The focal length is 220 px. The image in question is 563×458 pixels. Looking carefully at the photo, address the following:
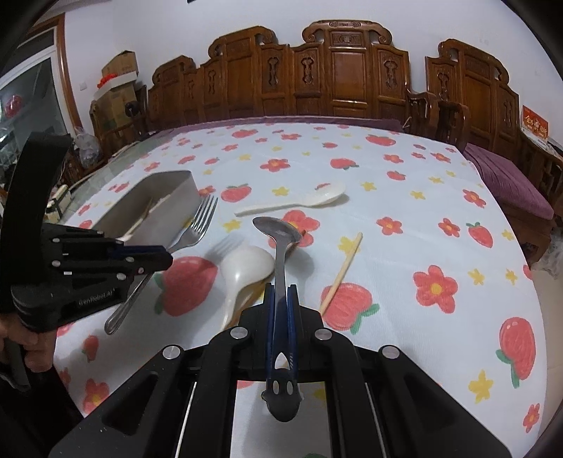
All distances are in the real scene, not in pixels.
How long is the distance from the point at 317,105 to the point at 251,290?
1223mm

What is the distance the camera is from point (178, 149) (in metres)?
0.58

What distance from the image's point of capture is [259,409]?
122 mm

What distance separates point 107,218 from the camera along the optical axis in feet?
0.84

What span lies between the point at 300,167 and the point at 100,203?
0.51 metres

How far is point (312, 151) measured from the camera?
16.75 inches

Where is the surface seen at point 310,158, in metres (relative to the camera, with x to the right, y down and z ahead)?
(0.058, -0.153, 0.400)

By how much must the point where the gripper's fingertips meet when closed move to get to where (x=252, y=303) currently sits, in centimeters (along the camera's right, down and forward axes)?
(-2.6, 2.4, 6.3)

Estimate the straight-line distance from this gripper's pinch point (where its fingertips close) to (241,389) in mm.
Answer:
86

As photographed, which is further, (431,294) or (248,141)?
(248,141)

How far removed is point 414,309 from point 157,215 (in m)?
0.30

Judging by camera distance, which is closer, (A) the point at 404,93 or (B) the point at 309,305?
(B) the point at 309,305

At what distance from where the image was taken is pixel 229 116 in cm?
130.9

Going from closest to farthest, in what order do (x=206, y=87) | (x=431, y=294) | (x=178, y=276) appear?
(x=431, y=294) < (x=178, y=276) < (x=206, y=87)

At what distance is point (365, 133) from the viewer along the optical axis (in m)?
0.50

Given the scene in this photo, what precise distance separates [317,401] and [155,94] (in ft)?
7.40

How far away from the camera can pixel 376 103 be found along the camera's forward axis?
3.092 feet

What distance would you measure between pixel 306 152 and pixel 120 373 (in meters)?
0.47

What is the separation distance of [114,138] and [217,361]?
2.10 meters

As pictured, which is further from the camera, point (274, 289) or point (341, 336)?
point (274, 289)

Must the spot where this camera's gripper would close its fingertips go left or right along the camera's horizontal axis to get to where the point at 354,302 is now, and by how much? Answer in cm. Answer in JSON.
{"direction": "right", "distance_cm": 6.5}

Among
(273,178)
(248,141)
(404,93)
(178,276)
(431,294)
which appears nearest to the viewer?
(431,294)

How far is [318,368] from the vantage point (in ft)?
0.22

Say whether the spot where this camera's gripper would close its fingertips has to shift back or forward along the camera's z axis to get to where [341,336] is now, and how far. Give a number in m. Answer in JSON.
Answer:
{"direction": "back", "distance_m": 0.053}

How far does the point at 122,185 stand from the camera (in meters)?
0.47

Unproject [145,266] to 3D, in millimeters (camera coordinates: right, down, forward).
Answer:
(-108, 23, 149)

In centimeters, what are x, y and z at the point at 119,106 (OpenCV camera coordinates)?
(-145.7, -119.1, 128.1)
